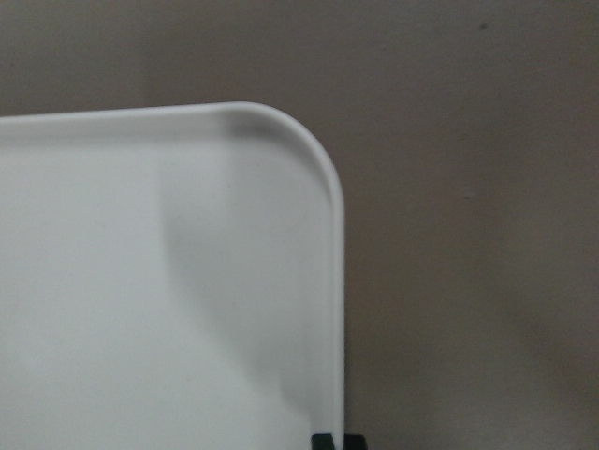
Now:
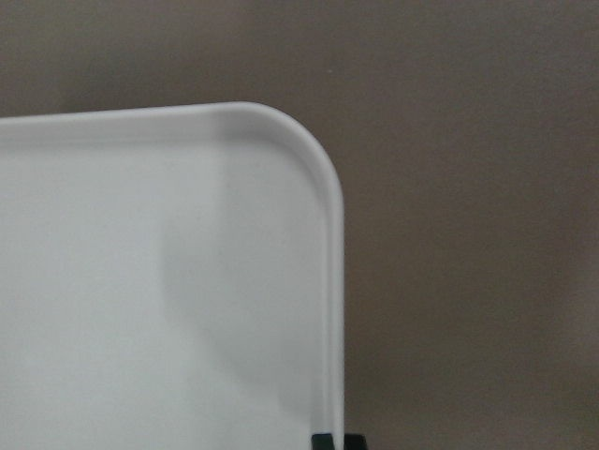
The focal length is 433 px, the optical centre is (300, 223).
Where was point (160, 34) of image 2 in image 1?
out of view
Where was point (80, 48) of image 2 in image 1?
out of view
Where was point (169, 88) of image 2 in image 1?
out of view
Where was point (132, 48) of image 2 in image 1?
out of view
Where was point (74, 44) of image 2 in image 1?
out of view
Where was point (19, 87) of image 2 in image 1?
out of view
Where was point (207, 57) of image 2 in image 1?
out of view
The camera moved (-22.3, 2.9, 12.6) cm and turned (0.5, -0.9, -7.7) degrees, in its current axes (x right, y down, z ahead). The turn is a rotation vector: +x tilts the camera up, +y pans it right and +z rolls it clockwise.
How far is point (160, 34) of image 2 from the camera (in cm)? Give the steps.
Match in image 1: out of view, so can't triangulate
Depth by eye ≈ 25.9 cm
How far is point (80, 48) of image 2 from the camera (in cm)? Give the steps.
Match in image 1: out of view, so can't triangulate
Depth by eye ≈ 27.8 cm
